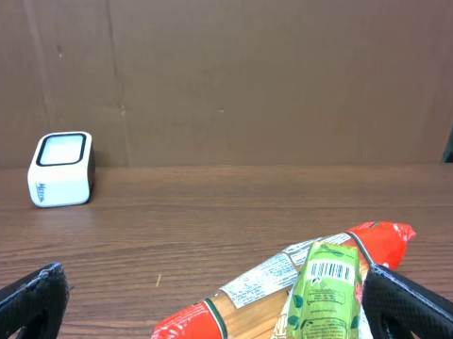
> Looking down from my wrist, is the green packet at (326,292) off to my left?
no
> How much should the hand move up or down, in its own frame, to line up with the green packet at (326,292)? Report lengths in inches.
down by 4.0 in
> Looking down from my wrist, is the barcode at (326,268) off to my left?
no
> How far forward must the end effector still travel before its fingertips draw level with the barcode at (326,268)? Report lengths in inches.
4.5 in
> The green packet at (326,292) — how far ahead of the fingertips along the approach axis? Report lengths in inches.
3.6 in
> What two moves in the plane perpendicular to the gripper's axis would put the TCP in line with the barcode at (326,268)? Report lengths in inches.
right by 3.4 in / down by 3.9 in
